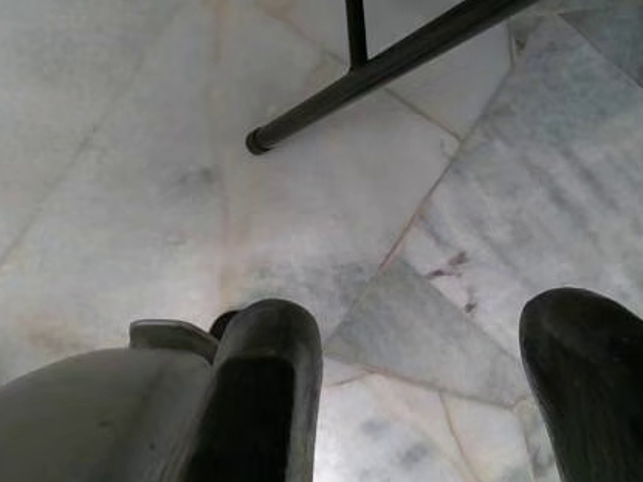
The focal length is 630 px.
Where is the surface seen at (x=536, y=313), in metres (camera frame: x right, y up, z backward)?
(0.034, -0.011, -0.097)

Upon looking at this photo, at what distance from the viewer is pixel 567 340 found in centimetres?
8.4

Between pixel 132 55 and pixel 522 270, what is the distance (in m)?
0.453

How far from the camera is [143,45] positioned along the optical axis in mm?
633

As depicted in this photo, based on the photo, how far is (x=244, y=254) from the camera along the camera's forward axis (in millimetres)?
644

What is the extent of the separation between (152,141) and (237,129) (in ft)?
0.275

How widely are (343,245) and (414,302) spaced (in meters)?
0.096

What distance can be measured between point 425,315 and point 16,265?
16.39 inches

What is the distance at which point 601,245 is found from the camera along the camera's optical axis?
0.665 meters

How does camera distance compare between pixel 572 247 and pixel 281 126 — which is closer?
pixel 281 126

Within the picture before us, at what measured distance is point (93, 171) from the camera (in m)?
0.628

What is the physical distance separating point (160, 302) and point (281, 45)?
283 mm

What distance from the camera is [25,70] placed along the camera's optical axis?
631 mm

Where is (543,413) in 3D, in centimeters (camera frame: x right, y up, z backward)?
(3.4, -2.7, -9.5)

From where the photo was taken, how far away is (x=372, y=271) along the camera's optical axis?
650 mm

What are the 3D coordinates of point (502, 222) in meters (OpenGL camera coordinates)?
(0.192, 0.019, -0.661)

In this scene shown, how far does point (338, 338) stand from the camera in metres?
0.649

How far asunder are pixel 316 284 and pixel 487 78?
27.9 cm

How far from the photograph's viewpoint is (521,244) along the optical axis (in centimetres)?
66.1

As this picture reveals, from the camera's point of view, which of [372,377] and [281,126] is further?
[372,377]
